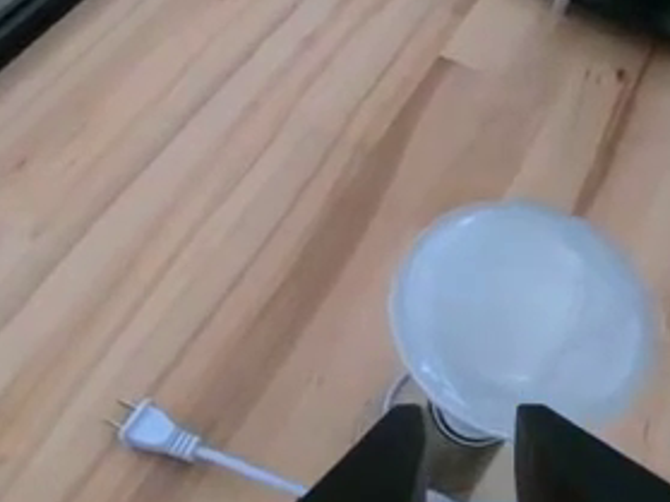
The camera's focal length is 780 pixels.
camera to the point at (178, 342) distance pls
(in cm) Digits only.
44
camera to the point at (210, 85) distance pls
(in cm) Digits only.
56
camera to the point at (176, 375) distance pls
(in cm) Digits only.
43
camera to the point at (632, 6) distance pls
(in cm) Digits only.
60
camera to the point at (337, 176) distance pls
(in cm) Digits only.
51
